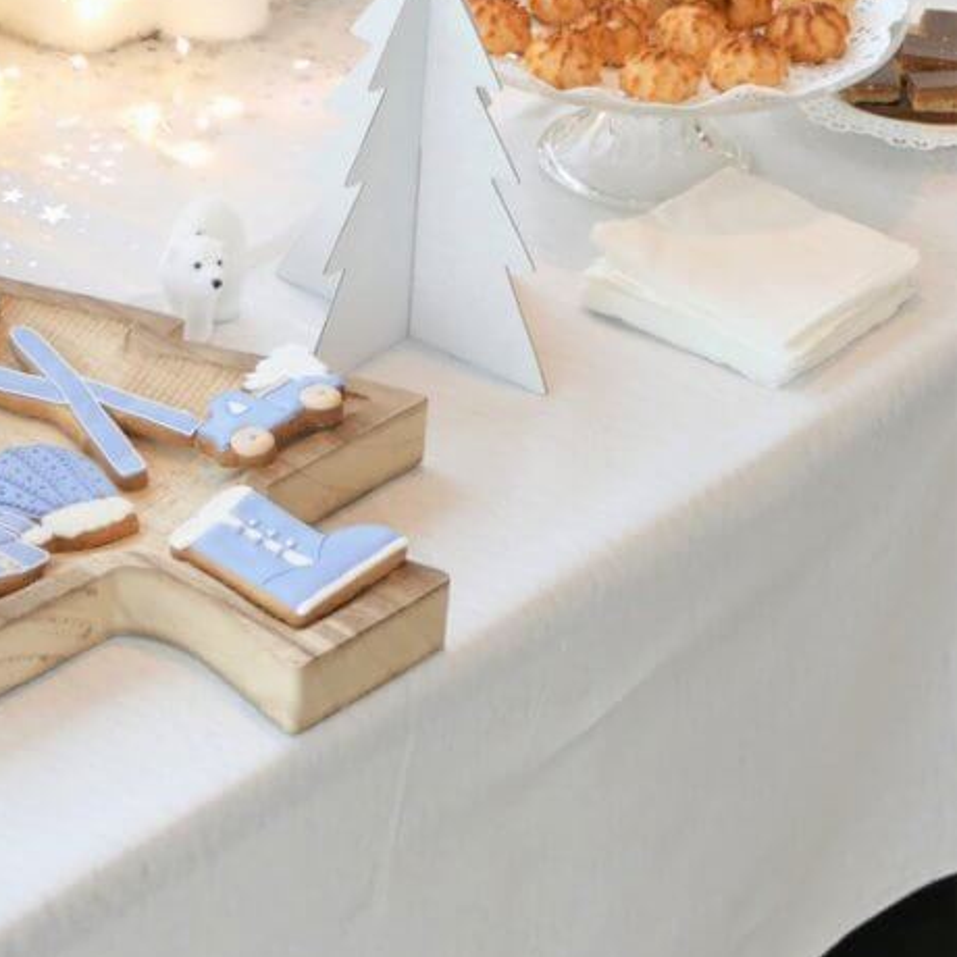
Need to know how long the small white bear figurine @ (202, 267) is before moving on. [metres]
Approximately 0.08 m
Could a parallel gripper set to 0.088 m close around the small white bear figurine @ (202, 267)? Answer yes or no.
Yes
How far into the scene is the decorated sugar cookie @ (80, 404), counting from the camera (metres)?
Approximately 2.14 m
